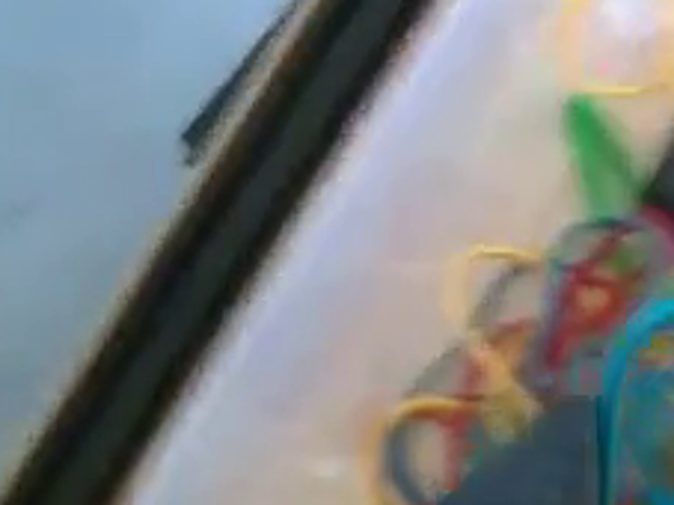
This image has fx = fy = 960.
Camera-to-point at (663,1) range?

249 mm

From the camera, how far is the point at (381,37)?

273 mm

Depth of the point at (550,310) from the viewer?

239 mm

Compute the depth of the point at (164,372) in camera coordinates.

279 mm

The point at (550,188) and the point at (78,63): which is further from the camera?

the point at (78,63)

